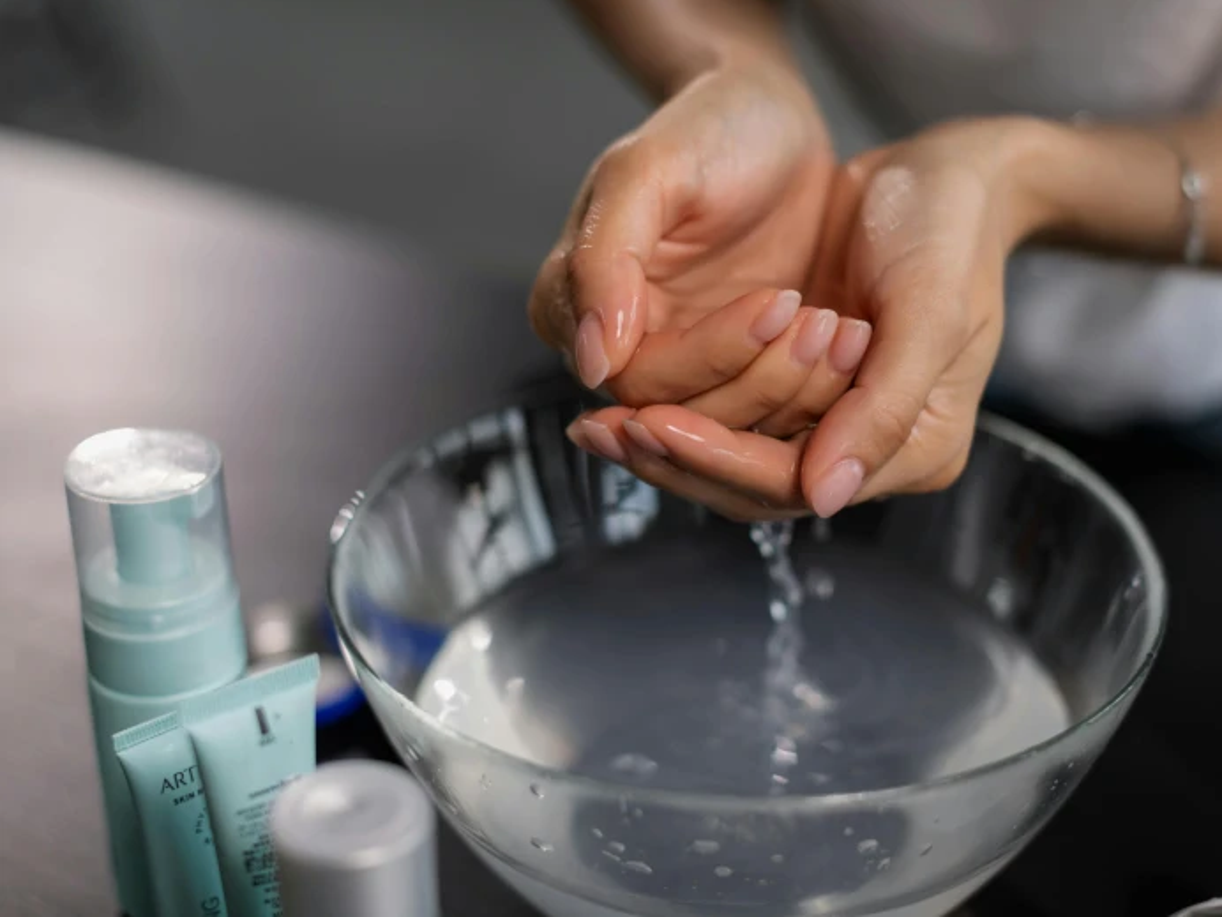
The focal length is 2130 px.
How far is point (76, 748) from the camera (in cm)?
61.5
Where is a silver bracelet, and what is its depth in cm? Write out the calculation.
Position in the image: (1191, 204)
Endpoints: (1175, 140), (1198, 265)
Size in the image = √((1198 − 1175)² + (265 − 140)²) = 127 px
Actual size ≈ 4.5 cm
Depth = focal length × actual size ÷ size in the image = 2130 × 4.5 ÷ 127 = 75.5 cm
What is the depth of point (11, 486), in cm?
72.4
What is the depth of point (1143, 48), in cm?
77.9
